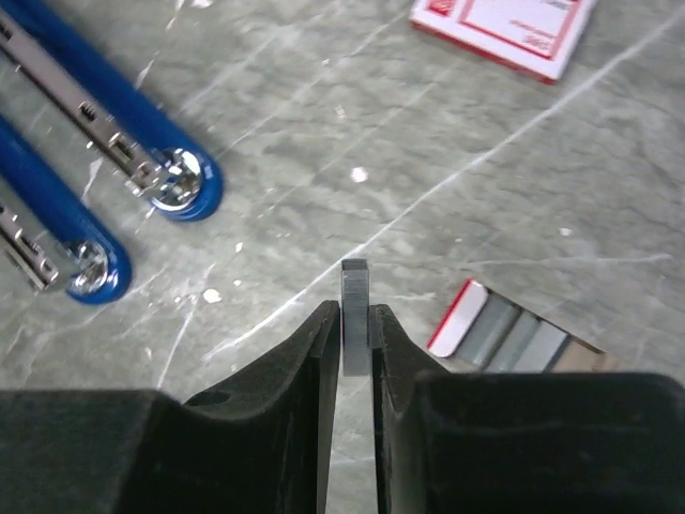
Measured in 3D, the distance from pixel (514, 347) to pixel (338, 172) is 11.4cm.
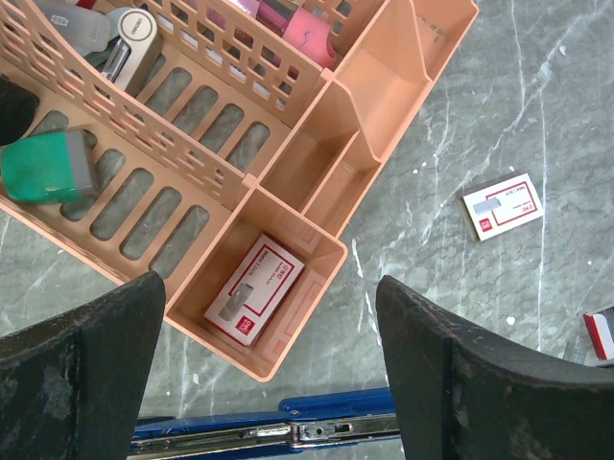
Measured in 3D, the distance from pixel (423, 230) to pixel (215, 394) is 20.2cm.
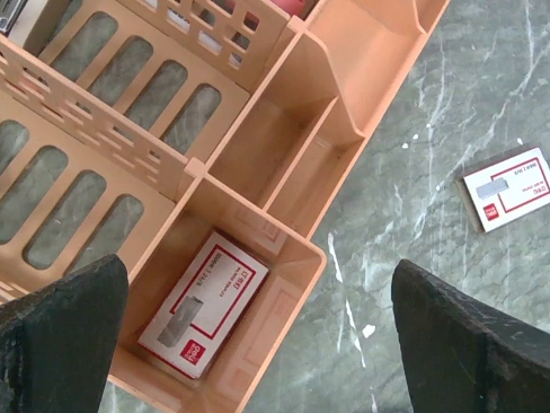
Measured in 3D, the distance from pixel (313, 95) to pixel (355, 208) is 8.3cm.
